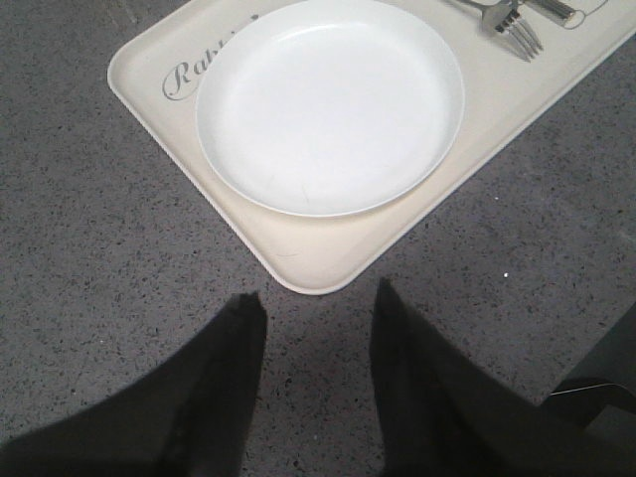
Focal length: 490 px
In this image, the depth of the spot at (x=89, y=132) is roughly 376 mm.
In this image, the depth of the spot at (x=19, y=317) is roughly 316 mm.
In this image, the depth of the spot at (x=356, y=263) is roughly 302 mm.
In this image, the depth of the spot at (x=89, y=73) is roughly 404 mm.
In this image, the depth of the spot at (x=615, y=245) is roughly 289 mm.
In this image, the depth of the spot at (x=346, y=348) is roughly 282 mm.
